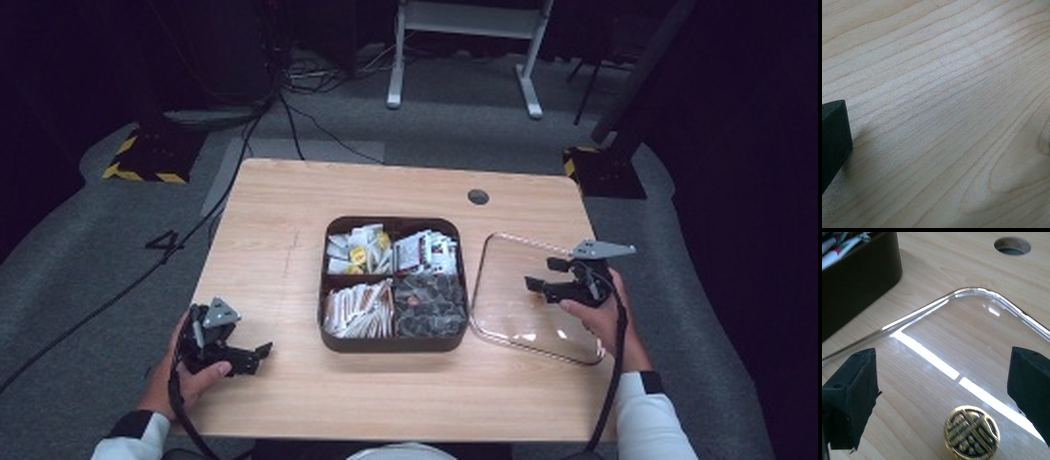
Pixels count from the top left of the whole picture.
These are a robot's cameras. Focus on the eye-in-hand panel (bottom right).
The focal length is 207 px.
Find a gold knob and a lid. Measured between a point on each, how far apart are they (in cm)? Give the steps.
Gold knob: at (971, 431), depth ≈ 12.2 cm
Lid: at (990, 327), depth ≈ 20.6 cm
Gap across the image ≈ 7.9 cm
Depth gap = 20.6 − 12.2 = 8.4 cm
Straight-line distance = √(gap across the image² + depth gap²) = √(7.9² + 8.4²) = 11.5 cm
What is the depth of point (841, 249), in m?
0.210
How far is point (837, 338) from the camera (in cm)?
20.7
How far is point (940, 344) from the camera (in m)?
0.197
